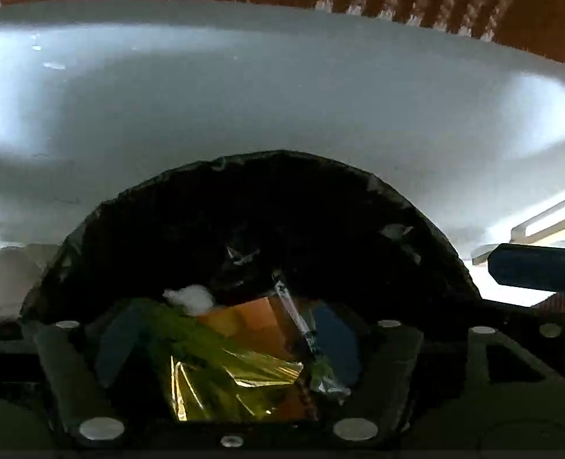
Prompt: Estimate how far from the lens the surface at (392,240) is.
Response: 29.3 centimetres

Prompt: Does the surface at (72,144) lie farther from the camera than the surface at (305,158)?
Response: yep

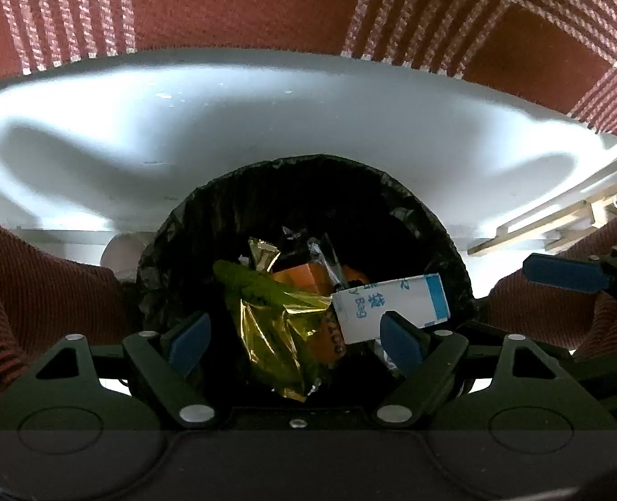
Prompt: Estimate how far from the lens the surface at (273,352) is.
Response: 31.4 centimetres

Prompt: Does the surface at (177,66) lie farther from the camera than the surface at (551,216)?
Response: nope

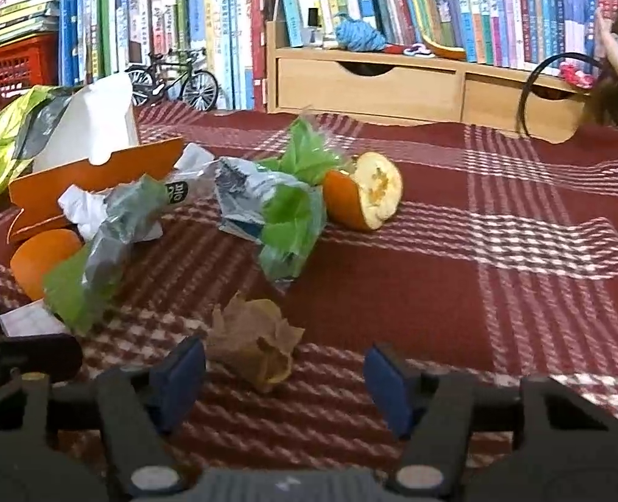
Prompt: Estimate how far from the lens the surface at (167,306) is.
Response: 21.1 centimetres

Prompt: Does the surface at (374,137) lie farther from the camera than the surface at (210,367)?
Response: yep

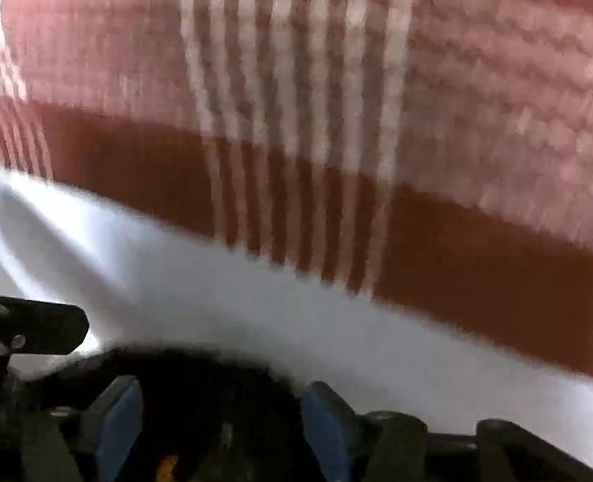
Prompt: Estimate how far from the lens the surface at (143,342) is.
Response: 58.9 centimetres

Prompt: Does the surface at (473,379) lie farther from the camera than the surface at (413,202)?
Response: yep

